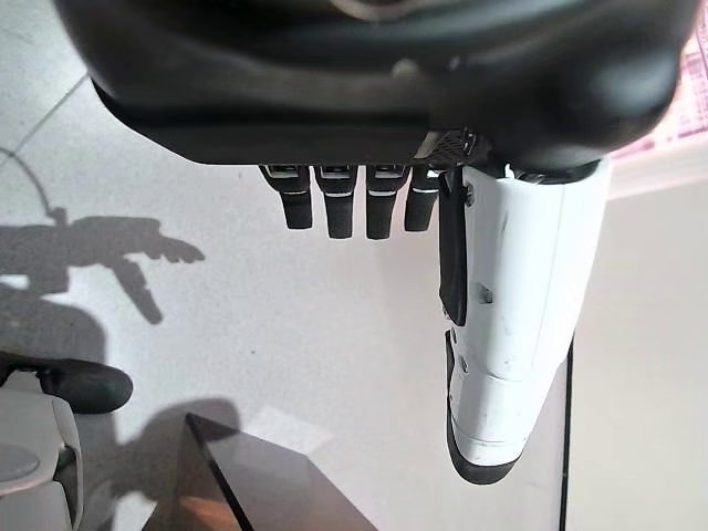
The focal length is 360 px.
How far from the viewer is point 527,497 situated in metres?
1.287

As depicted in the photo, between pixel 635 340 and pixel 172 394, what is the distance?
1.687 m

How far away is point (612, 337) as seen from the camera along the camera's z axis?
1537mm

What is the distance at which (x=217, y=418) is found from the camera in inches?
22.90

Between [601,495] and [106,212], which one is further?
[601,495]

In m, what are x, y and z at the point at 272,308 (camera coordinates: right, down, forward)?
(-0.166, 0.088, 0.668)

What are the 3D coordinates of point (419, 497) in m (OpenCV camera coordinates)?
(0.143, 0.586, 0.893)

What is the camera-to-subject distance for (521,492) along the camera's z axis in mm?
1257

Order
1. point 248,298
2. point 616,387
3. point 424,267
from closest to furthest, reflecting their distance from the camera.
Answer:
point 248,298
point 424,267
point 616,387

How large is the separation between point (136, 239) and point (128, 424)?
26.0 cm

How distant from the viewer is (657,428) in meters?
1.300

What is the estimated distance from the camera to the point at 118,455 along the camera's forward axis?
48.9 cm

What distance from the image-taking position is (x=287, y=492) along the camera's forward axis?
0.455 meters

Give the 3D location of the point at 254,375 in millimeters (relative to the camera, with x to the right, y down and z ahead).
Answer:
(-187, 201, 631)

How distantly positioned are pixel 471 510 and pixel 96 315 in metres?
1.083

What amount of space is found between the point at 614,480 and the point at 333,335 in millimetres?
1316

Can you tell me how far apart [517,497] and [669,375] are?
28.80 inches

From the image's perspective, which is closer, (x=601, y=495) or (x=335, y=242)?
(x=335, y=242)

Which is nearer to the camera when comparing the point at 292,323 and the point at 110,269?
the point at 110,269

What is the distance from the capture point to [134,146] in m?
0.553

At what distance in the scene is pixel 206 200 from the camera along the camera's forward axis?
1.995ft

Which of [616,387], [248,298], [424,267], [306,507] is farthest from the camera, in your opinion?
[616,387]

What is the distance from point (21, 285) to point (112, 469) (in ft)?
0.870
